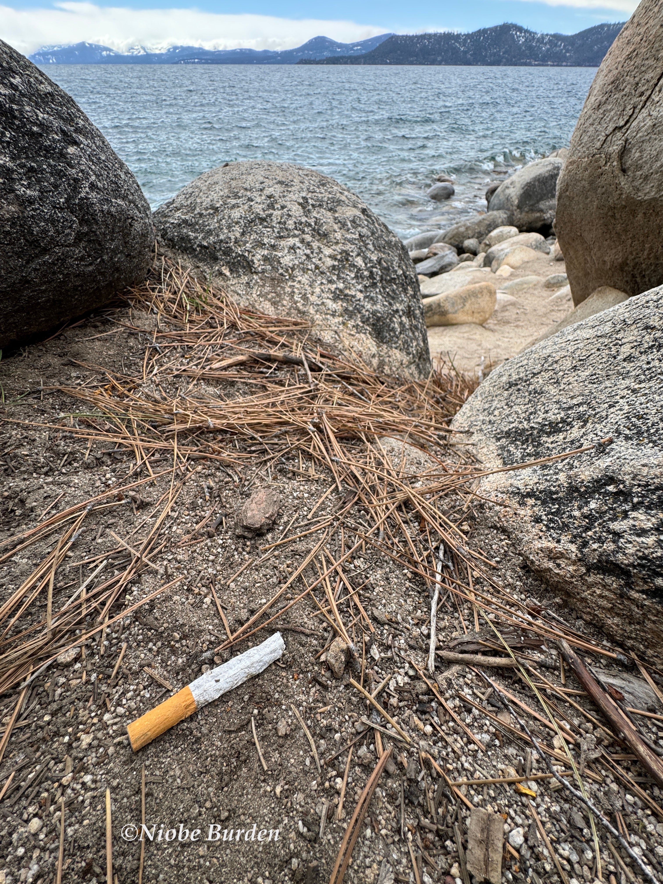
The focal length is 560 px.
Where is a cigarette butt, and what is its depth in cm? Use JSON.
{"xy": [204, 690], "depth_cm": 17.6}
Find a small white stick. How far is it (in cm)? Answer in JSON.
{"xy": [434, 616], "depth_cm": 20.0}
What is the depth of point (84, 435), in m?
0.244
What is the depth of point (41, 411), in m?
0.250
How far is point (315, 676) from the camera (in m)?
0.185
